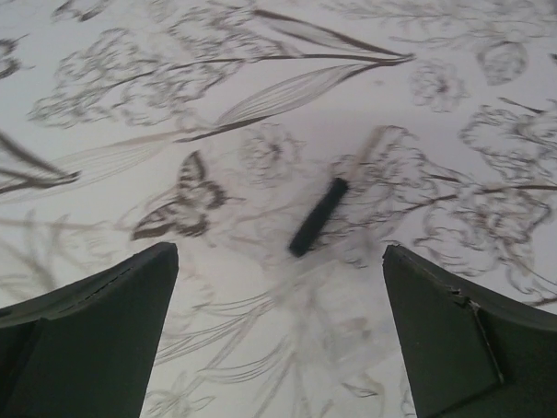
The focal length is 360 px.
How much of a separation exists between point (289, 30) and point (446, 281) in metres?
0.34

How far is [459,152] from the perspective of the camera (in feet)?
1.02

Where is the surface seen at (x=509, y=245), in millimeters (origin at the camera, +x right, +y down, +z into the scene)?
(183, 29, 280)

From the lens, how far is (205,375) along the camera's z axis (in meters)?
0.25

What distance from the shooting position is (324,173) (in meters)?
0.31

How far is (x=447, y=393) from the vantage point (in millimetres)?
91

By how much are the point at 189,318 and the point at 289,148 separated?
16.0 cm

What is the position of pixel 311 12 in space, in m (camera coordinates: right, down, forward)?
(0.035, -0.207, 0.378)

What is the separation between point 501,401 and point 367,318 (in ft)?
0.64

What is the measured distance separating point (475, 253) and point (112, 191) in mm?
297

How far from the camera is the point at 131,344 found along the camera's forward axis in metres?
0.11

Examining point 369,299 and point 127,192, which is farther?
point 127,192

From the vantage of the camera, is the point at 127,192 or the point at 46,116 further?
the point at 46,116

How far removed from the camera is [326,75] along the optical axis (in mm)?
346

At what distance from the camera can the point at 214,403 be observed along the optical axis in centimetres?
24.1

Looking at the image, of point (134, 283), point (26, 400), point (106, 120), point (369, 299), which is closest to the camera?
point (26, 400)

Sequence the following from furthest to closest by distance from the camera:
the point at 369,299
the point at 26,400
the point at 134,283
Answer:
1. the point at 369,299
2. the point at 134,283
3. the point at 26,400

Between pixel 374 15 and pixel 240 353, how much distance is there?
1.156ft

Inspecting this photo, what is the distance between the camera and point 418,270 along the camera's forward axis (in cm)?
11.2

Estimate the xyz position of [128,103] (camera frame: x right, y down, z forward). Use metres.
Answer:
(-0.140, -0.098, 0.338)

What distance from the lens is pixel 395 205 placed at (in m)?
0.29

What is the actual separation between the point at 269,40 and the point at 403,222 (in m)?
0.23

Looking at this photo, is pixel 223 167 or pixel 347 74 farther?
pixel 347 74
